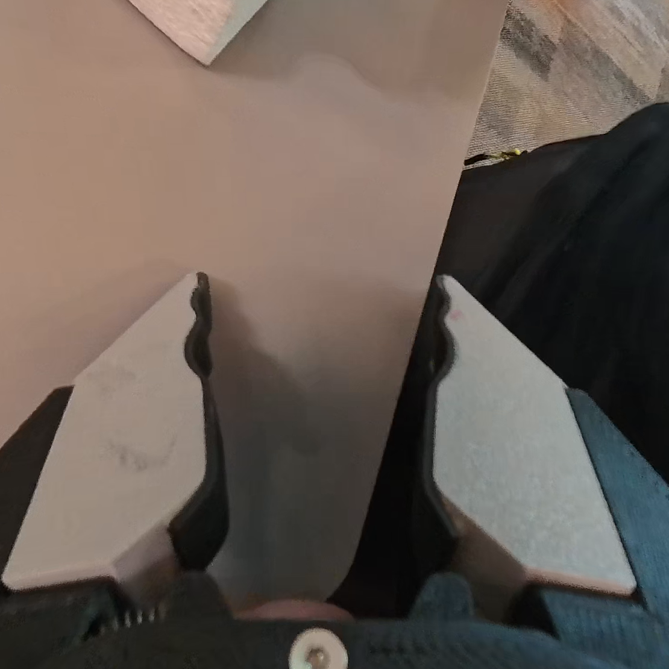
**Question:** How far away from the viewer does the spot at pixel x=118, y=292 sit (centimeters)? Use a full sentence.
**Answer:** The estimated depth of the spot at pixel x=118, y=292 from the camera is 14.2 cm.

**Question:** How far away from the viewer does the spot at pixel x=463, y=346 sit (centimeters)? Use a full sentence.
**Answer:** The estimated depth of the spot at pixel x=463, y=346 from the camera is 10.2 cm.

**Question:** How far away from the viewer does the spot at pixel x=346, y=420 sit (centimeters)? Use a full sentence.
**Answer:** The estimated depth of the spot at pixel x=346, y=420 from the camera is 18.0 cm.

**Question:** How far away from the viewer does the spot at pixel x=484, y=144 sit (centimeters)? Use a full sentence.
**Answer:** The estimated depth of the spot at pixel x=484, y=144 from the camera is 132.6 cm.

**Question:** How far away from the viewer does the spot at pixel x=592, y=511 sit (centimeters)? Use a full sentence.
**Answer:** The estimated depth of the spot at pixel x=592, y=511 from the camera is 7.0 cm.

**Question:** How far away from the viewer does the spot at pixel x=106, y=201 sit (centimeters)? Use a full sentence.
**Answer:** The estimated depth of the spot at pixel x=106, y=201 from the camera is 14.0 cm.

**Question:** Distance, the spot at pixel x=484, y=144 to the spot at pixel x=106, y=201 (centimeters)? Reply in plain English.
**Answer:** Straight-line distance, the spot at pixel x=484, y=144 to the spot at pixel x=106, y=201: 136.6 cm.

